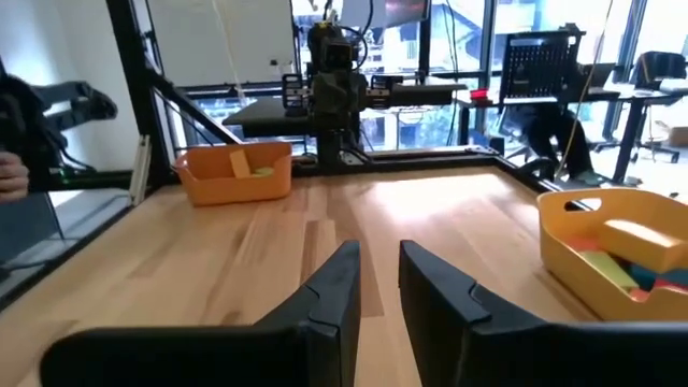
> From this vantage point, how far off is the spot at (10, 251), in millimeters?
2054
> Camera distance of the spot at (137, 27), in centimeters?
62.4
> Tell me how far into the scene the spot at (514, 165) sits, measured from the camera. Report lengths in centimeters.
70.8
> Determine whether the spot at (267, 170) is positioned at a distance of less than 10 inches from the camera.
no
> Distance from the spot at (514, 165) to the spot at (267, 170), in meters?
0.503
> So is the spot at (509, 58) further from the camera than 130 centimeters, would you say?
yes
